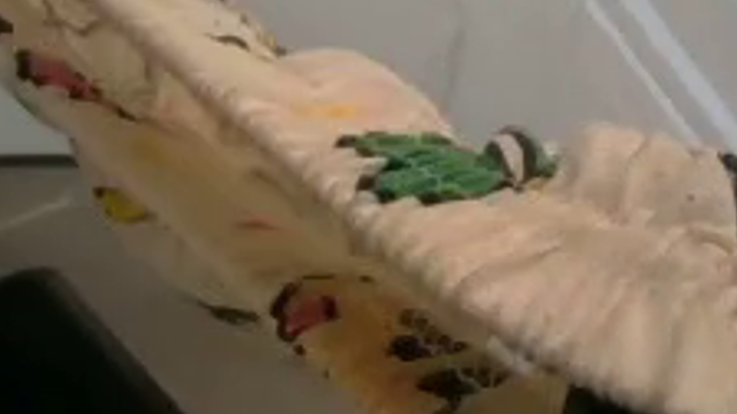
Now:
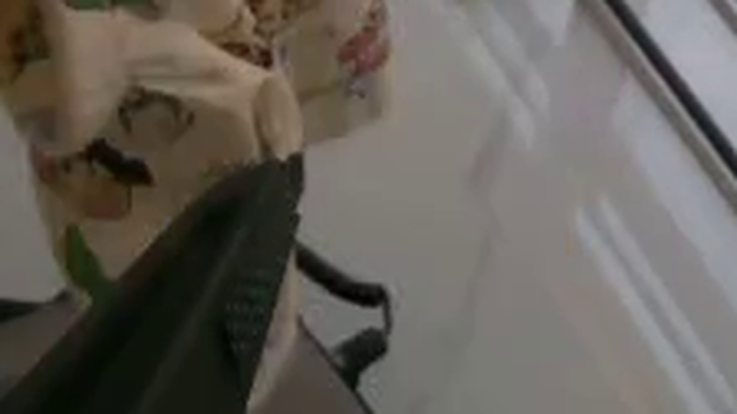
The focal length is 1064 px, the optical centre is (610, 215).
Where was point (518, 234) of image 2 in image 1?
[494, 32]
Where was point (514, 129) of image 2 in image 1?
out of view
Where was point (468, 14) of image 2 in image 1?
out of view
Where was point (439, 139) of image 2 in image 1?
out of view
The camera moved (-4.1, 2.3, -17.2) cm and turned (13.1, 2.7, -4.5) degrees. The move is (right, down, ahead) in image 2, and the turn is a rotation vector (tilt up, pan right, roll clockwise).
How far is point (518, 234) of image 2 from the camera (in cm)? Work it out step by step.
Same point in image 1: (494, 32)
Lens distortion: small
Without the rotation = (494, 32) rotated by (-13.1, -2.7, 4.5) degrees = (450, 266)
Disparity in x = 450 − 518 = -68 px
Pixels from centre = 450 − 610 = -160 px
Depth = (focal length × move right − pixels from centre × move ahead) / disparity = (1064 × (-4.1) − (-160) × (-17.2)) / (-68) = (-4362.4 − 2752) / (-68) = -7114.4 / (-68) = 104.6 cm
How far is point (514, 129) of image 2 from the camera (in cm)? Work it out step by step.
Same point in image 1: out of view, so can't triangulate
Depth by eye ≈ 109.1 cm
